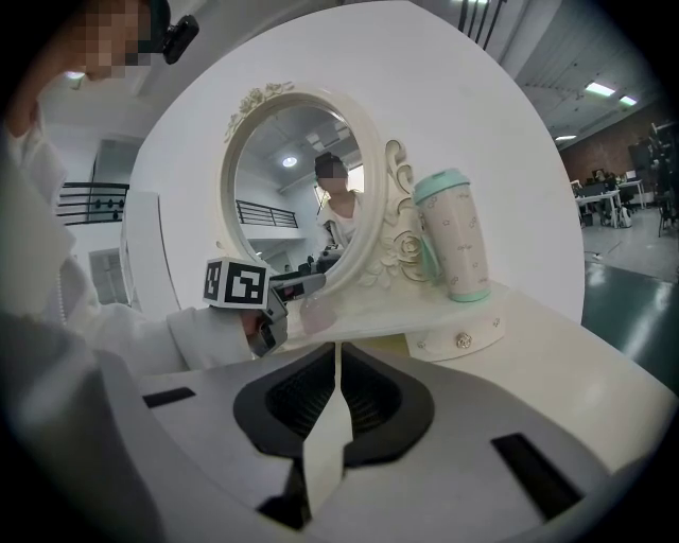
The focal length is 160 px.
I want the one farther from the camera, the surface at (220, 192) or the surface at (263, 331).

surface at (220, 192)

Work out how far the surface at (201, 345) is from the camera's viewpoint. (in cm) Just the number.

15.2

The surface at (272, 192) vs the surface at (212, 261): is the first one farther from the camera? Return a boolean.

true

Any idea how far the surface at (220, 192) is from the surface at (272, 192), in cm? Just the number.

20.9

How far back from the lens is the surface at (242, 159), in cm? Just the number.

42.8

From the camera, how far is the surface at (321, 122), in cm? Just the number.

33.0

